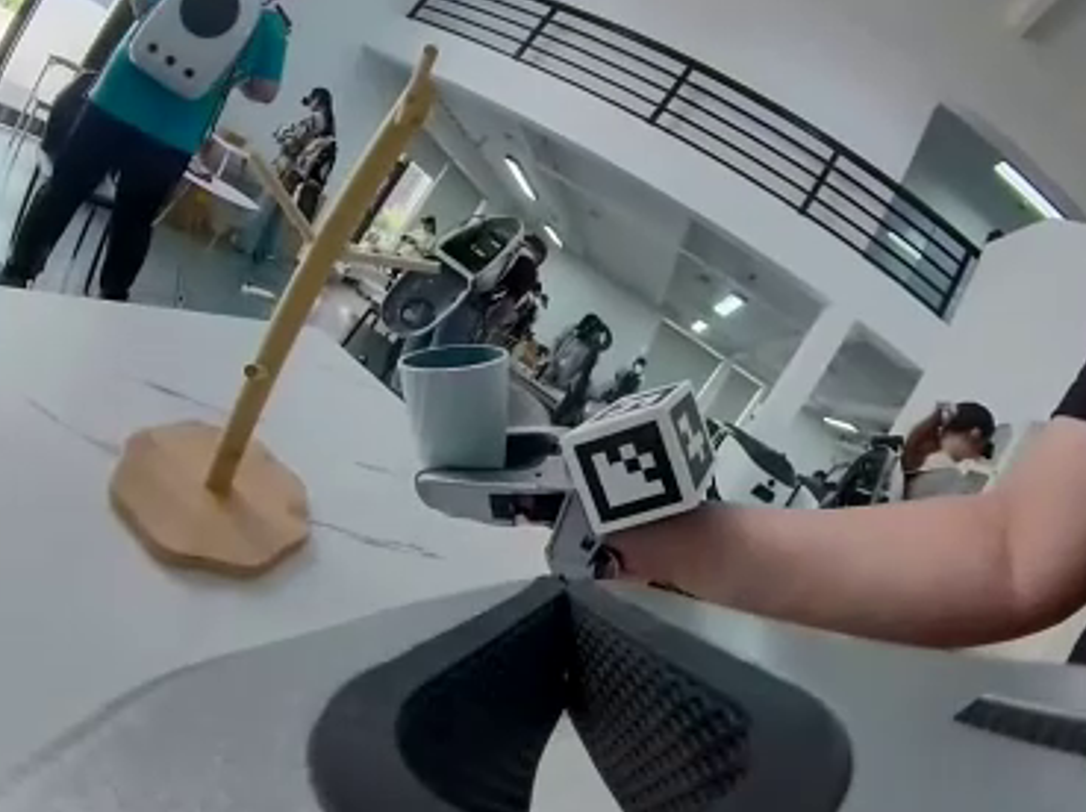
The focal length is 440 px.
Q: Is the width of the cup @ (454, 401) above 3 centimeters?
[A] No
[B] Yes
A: B
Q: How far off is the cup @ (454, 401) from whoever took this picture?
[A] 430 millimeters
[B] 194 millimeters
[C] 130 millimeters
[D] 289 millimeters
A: D
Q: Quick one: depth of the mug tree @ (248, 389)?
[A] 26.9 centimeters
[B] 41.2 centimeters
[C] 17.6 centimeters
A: A
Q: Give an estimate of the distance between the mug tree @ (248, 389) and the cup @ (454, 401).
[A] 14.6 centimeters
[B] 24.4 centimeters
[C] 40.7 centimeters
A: A
